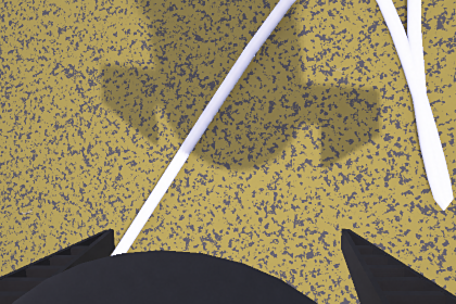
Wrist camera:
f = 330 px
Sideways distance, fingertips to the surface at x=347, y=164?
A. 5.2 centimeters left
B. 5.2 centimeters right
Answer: B
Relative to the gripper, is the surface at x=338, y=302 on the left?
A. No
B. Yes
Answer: A
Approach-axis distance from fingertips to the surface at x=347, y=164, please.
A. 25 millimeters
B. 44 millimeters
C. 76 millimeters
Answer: B
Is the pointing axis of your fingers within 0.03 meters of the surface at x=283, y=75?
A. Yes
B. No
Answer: B
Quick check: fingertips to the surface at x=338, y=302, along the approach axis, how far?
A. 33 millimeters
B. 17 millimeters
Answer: A
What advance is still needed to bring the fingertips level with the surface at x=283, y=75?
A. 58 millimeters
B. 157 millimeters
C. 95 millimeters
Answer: A
